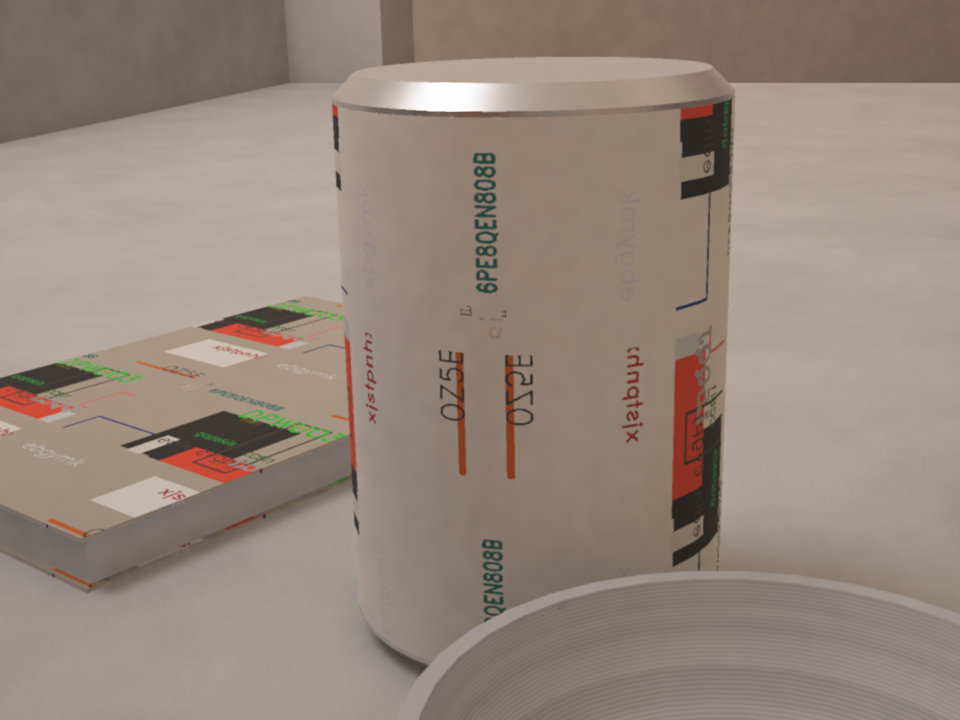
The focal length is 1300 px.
The can at x=531, y=329 is at a depth of 21.6 centimeters.
Looking through the camera, the book at x=172, y=440 is about 33.6 centimeters away.
Looking through the camera, the surface at x=175, y=324 is about 50.0 centimeters away.
In this image, the depth of the surface at x=82, y=711 is roughly 23.6 centimeters.
The estimated distance from the can at x=531, y=329 to the book at x=172, y=440 is 15.1 centimeters.
The depth of the surface at x=338, y=489 minus the depth of the surface at x=425, y=216 comes out to 12.0 centimeters.
The picture puts the surface at x=71, y=374 at a depth of 39.5 centimeters.
From the lens, the surface at x=274, y=573 is about 28.9 centimeters away.
